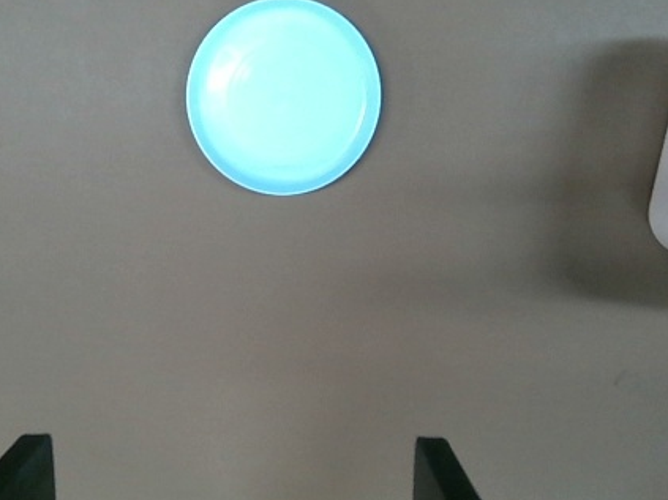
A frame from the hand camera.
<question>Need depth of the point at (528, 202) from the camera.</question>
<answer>Around 62.8 cm.</answer>
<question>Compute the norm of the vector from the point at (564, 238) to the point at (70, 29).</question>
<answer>Around 53.4 cm.</answer>
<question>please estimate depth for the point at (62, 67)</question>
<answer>Around 58.1 cm.</answer>
